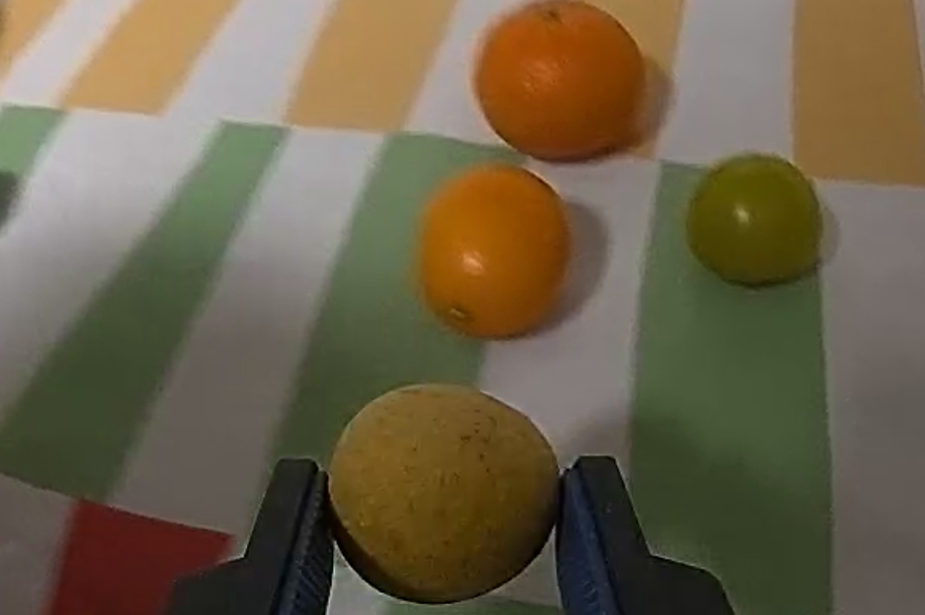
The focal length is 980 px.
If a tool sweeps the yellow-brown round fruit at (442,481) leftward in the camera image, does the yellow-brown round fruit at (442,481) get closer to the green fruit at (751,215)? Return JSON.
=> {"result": "no"}
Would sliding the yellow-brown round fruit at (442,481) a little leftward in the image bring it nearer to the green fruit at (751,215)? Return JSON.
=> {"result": "no"}
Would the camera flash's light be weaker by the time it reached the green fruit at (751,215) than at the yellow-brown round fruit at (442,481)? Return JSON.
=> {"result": "yes"}
